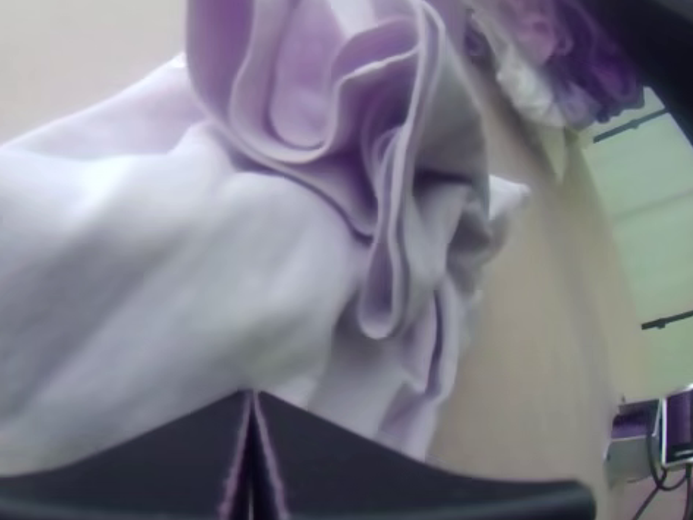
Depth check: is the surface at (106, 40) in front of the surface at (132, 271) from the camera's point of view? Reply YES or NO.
NO.
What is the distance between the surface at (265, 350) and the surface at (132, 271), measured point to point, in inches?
1.4
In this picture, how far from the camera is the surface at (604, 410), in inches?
19.2
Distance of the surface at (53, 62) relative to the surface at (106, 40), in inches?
1.1
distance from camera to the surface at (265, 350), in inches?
4.4
